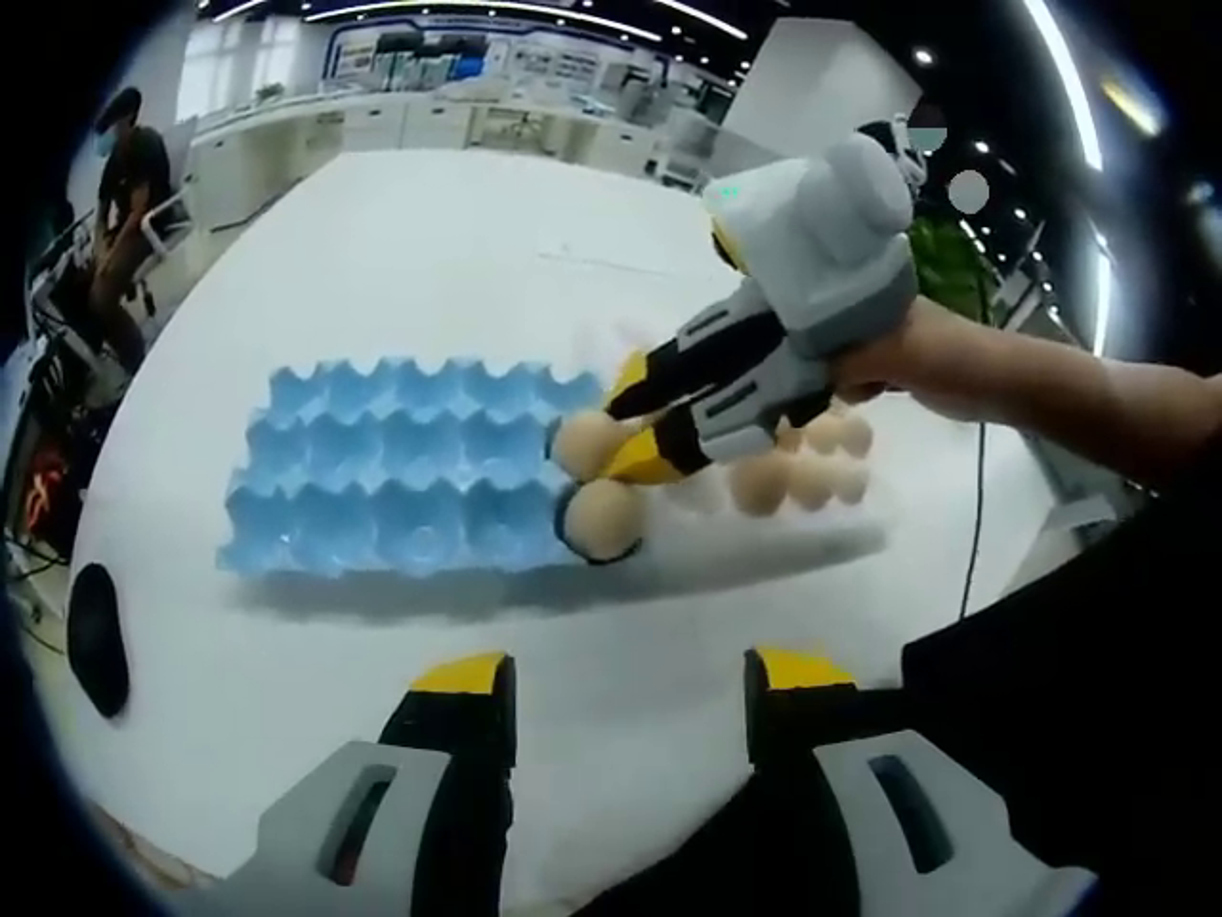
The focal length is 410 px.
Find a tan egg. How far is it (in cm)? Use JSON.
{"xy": [604, 514], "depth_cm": 20.2}
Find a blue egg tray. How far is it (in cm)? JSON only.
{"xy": [409, 469], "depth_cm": 19.9}
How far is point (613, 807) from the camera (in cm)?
15.3
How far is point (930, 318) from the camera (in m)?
0.125
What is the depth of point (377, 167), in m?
0.539
